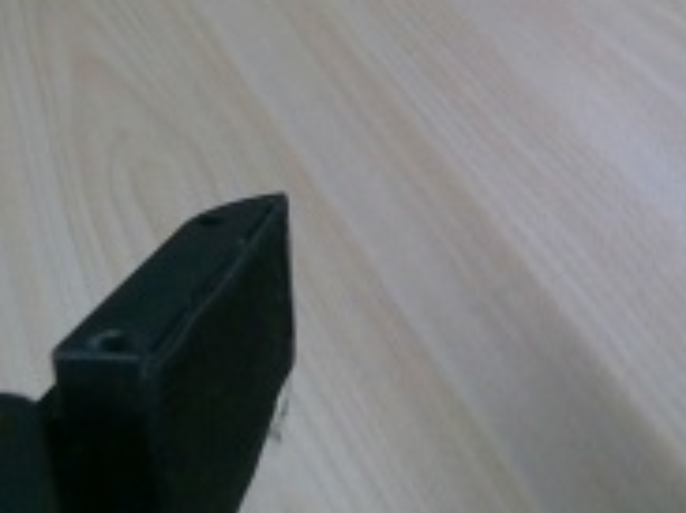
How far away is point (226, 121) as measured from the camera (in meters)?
0.225

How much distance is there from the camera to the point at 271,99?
22.4 cm

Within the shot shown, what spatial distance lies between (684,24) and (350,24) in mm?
91

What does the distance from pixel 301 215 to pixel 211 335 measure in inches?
4.92

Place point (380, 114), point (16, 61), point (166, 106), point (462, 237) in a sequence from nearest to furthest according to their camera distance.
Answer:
point (462, 237), point (380, 114), point (166, 106), point (16, 61)

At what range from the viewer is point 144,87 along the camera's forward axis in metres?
0.242

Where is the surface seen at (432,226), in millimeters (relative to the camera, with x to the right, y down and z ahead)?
(21, -7, 187)

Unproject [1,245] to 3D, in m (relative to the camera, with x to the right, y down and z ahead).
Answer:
(-0.086, -0.004, 0.230)

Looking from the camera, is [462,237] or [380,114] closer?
[462,237]

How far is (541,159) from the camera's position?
0.185 m

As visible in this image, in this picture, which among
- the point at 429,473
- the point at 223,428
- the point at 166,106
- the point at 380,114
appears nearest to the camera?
the point at 223,428

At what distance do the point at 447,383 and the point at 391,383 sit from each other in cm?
1.2

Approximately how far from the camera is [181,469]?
0.241 feet

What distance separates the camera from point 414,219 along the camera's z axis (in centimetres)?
19.0

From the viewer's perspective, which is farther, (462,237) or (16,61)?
(16,61)

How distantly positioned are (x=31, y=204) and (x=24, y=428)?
0.584 feet

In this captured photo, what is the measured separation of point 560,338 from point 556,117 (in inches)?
2.23

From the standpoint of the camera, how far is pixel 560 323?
6.51 inches

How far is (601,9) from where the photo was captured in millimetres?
200

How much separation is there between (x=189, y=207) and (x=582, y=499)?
12.0 centimetres

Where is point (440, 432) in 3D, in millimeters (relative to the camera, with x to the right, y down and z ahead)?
(20, 35, 164)

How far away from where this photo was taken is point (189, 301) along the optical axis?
76 mm

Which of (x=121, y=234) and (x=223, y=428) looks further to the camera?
(x=121, y=234)
